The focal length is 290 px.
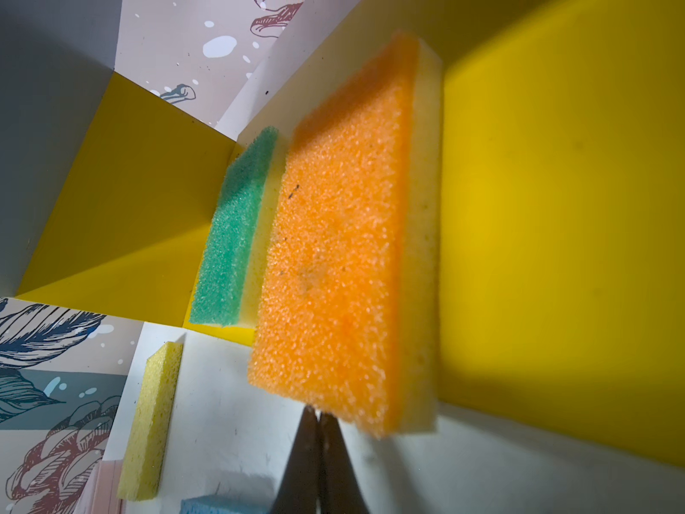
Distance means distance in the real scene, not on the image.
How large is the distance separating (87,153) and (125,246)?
3.17 inches

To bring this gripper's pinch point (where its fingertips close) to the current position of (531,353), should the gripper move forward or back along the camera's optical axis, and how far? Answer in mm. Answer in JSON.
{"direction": "back", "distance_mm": 29}

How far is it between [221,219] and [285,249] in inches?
4.15

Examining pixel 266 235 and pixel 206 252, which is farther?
pixel 206 252

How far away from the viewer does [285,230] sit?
12.1 centimetres

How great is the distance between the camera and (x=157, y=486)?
9.04 inches

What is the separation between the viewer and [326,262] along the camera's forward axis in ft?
0.31

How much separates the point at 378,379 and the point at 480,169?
0.06 meters

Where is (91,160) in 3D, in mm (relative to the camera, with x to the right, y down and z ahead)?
(-219, -79, 233)

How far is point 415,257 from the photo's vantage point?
80 millimetres

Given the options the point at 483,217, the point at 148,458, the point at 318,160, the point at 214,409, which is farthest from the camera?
the point at 148,458

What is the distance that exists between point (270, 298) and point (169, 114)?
0.880 feet

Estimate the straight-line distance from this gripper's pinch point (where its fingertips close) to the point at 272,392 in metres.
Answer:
0.02

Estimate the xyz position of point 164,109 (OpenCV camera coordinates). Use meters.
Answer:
(-0.181, -0.140, 0.276)

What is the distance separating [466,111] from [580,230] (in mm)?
50

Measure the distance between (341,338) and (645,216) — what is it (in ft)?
0.22

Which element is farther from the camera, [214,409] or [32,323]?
[32,323]

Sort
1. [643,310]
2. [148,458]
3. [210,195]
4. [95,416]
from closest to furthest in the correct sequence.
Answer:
[643,310], [148,458], [210,195], [95,416]

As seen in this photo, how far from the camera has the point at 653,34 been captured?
67mm

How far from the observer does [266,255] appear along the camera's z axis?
0.16 meters

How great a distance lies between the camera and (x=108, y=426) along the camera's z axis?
0.49 m

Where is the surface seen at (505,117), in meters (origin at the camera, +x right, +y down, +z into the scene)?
(0.046, -0.037, 0.086)

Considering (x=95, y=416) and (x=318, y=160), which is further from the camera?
(x=95, y=416)

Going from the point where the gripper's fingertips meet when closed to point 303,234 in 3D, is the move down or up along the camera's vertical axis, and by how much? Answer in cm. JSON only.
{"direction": "up", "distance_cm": 5.7}

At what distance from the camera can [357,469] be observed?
10.2 centimetres

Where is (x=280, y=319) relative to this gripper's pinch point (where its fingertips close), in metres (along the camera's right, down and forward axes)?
(-0.014, -0.028, 0.011)

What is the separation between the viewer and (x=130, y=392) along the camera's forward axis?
0.42m
